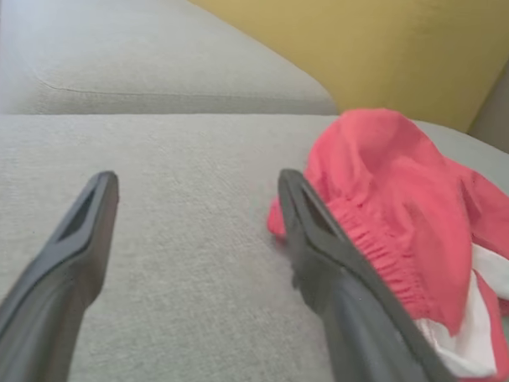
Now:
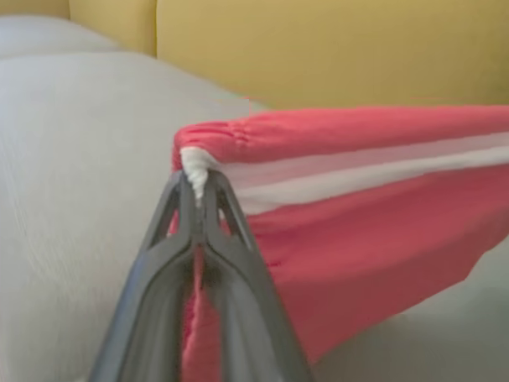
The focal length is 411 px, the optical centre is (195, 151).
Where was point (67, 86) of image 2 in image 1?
out of view
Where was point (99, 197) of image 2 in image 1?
[86, 44]
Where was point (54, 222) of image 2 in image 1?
[48, 51]
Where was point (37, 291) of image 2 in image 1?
[27, 87]
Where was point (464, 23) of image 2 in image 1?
out of view
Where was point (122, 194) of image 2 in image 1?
[103, 45]
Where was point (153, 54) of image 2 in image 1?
out of view
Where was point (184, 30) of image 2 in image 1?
out of view
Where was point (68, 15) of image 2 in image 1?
out of view
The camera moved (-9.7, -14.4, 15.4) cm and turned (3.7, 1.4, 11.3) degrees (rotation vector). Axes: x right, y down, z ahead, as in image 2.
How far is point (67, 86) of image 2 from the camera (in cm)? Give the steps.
Same point in image 1: out of view, so can't triangulate
Depth by eye ≈ 90.5 cm
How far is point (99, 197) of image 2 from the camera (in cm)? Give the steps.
Same point in image 1: (86, 44)
Lens distortion: small
Corrected for the turn = (86, 44) rotated by (-3.7, -1.4, -11.3) degrees = (60, 95)
Shift in y = 95 - 197 = -102 px
Pixels from centre = 95 - 151 = -56 px
Depth = (focal length * move down - pixels from centre * move ahead) / shift = (411 * (-14.4) - (-56) * 15.4) / (-102) = (-5918.4 - (-862.4)) / (-102) = -5056 / (-102) = 49.6 cm
